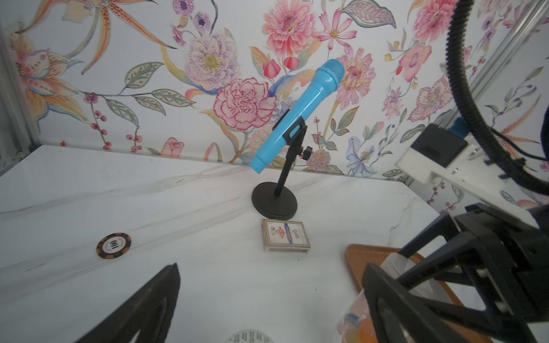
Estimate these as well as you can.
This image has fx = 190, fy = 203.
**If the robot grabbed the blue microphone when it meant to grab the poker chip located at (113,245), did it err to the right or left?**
Right

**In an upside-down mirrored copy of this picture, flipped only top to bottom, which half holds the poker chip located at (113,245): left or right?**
Left

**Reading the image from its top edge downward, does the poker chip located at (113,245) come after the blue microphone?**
Yes

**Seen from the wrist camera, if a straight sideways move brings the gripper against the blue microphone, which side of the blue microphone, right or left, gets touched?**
Left

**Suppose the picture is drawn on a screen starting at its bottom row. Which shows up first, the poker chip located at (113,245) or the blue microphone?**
The poker chip

